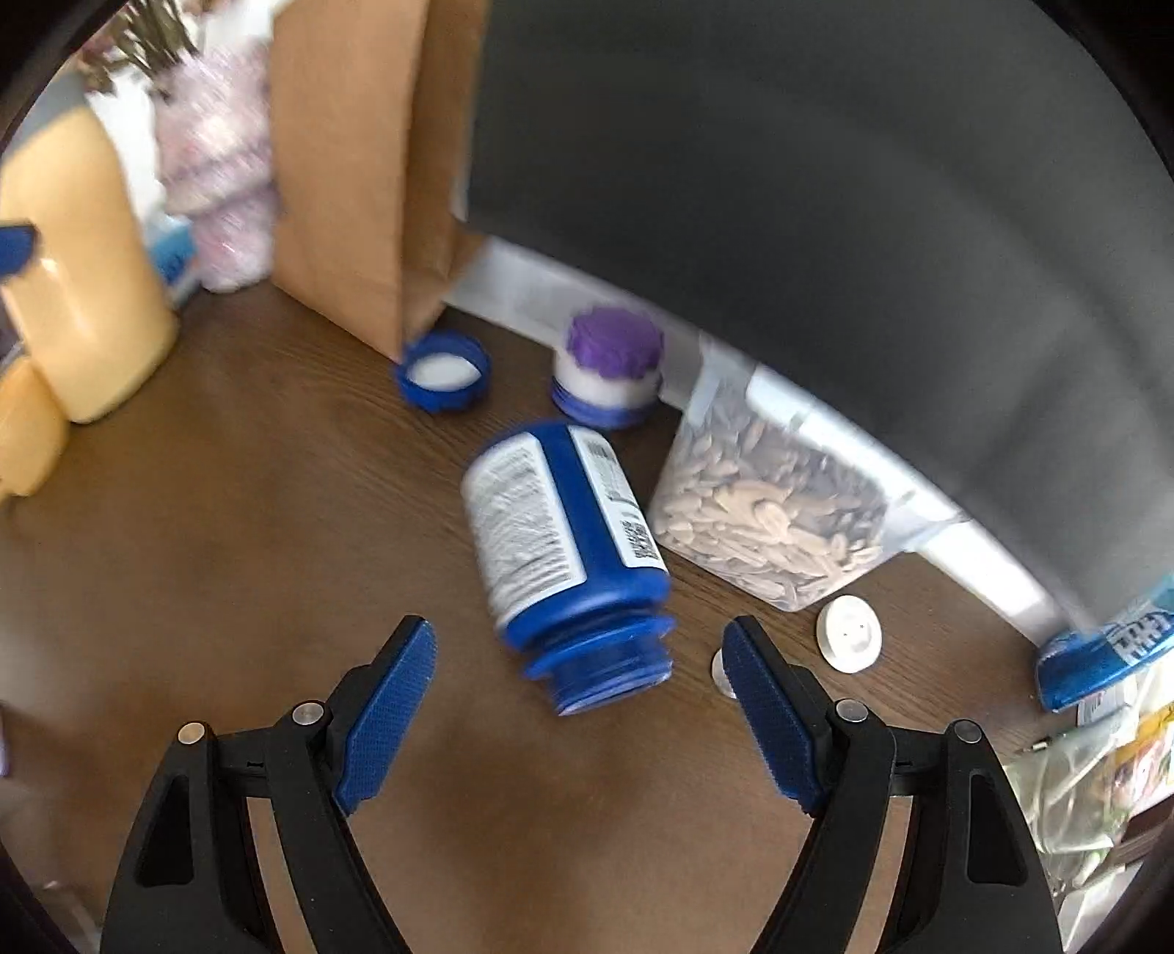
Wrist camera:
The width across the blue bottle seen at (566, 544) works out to 2.3 inches.
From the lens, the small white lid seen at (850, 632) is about 7.5 inches away.
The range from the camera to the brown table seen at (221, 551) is 6.7 inches.
